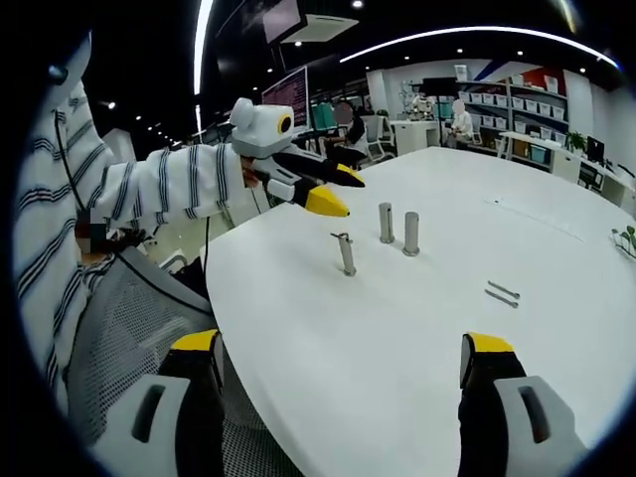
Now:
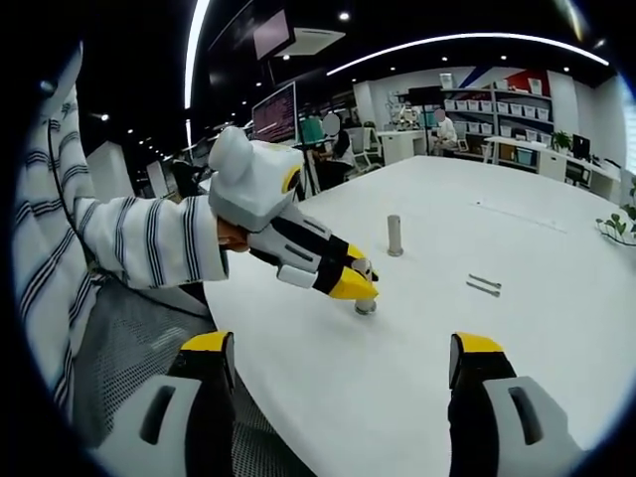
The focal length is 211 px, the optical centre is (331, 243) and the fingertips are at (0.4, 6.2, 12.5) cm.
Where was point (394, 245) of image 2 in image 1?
[410, 244]
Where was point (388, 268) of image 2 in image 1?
[402, 268]
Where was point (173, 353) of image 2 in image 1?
[167, 350]
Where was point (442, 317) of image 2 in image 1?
[458, 323]
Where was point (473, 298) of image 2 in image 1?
[491, 307]
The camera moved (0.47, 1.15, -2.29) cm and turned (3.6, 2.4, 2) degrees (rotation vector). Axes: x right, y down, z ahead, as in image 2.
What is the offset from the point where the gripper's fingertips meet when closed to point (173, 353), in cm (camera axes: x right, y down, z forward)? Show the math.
Same point in image 1: (167, 350)
Lens distortion: too large to triangulate
Depth: about 17.0 cm
Right of the camera: about -18.7 cm
Down from the camera: about 13.0 cm
Offset = (right, down, depth) - fingertips = (-18.7, 13.0, 17.0) - (0.4, 6.2, 12.5) = (-19.1, 6.8, 4.5) cm
Between the fingers? no
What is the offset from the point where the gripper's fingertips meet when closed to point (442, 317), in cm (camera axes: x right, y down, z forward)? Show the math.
Same point in image 1: (458, 323)
Lens distortion: too large to triangulate
Depth: about 21.0 cm
Right of the camera: about 12.9 cm
Down from the camera: about 8.6 cm
Offset = (right, down, depth) - fingertips = (12.9, 8.6, 21.0) - (0.4, 6.2, 12.5) = (12.5, 2.4, 8.5) cm
Between the fingers? no
